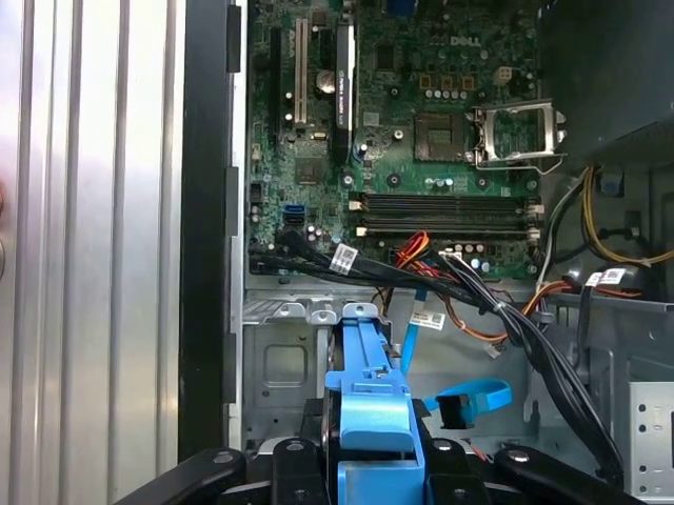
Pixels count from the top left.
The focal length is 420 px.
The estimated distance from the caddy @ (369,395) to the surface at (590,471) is 0.27 metres.
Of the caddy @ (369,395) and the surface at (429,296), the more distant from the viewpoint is the surface at (429,296).
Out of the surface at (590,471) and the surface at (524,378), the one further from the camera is the surface at (524,378).
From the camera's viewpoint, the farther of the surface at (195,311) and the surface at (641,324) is the surface at (641,324).
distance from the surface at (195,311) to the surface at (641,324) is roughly 0.25 metres
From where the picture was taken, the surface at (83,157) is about 0.36 metres away.
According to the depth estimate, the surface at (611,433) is 0.26 metres from the camera.
